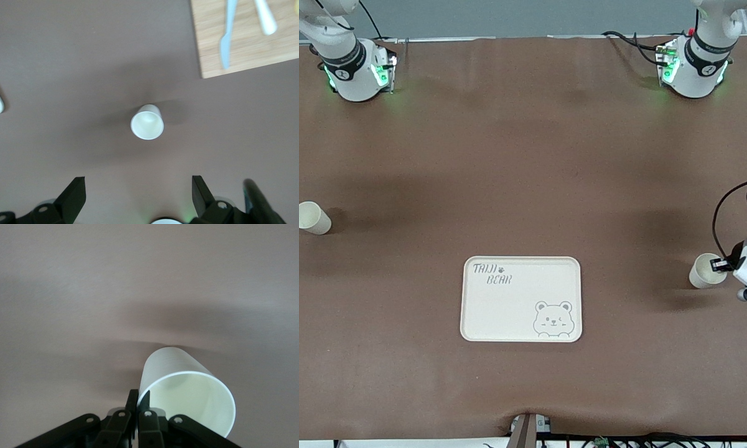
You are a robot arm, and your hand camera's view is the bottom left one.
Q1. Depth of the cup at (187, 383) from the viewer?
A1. Approx. 21.3 cm.

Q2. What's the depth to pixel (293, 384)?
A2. Approx. 23.2 cm.

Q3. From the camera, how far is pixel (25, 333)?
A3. Approx. 21.6 cm.

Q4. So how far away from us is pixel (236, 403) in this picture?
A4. Approx. 23.6 cm.

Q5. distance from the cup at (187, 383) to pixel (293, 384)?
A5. Approx. 14.2 cm.

